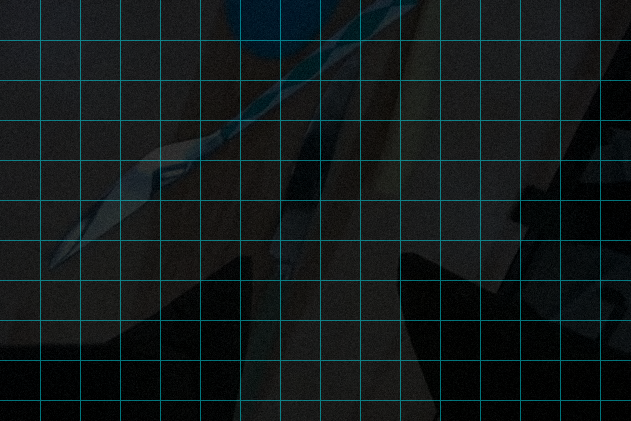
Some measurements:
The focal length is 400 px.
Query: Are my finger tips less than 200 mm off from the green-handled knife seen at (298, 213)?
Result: yes
